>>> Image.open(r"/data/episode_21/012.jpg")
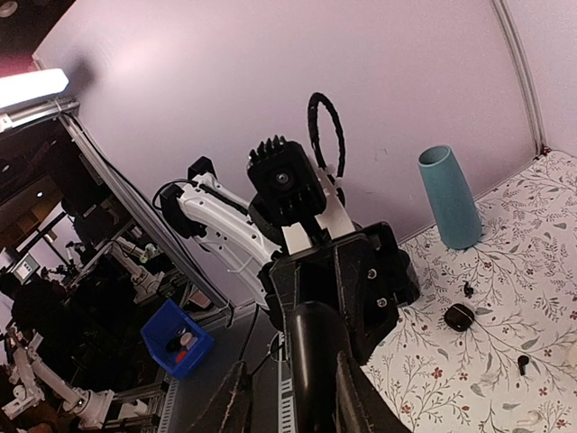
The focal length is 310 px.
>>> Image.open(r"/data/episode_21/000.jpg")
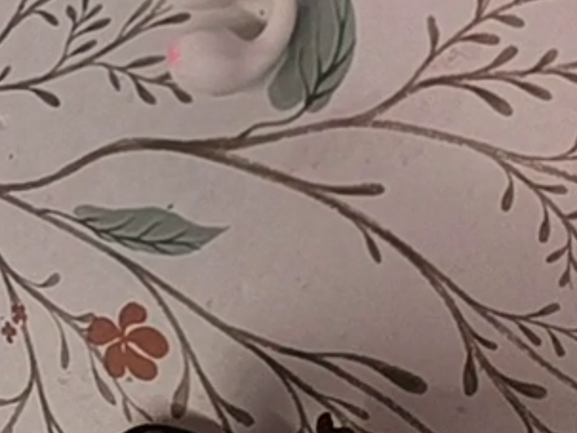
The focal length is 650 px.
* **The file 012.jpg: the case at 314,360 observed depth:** 10.6 cm
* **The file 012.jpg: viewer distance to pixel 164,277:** 135.0 cm
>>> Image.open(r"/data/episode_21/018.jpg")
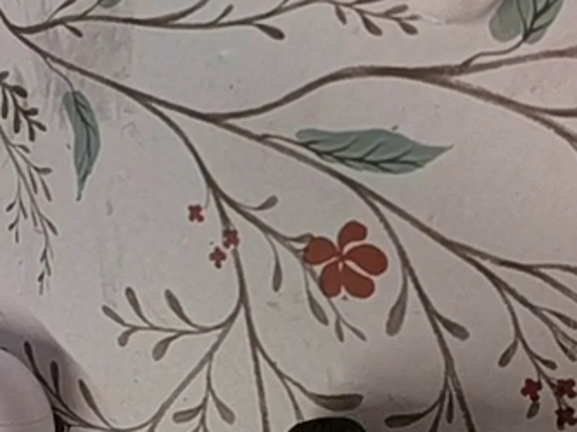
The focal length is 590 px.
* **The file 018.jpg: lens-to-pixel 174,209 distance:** 12.6 cm
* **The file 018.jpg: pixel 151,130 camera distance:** 12.9 cm
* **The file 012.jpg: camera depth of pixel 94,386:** 235.6 cm
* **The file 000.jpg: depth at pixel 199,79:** 10.1 cm
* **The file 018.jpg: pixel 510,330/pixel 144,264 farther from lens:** pixel 144,264
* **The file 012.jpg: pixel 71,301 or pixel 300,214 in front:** pixel 300,214
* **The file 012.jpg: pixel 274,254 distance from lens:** 35.3 cm
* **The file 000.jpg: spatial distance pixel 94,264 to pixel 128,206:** 1.3 cm
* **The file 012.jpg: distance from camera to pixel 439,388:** 38.8 cm
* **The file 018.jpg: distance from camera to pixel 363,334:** 11.0 cm
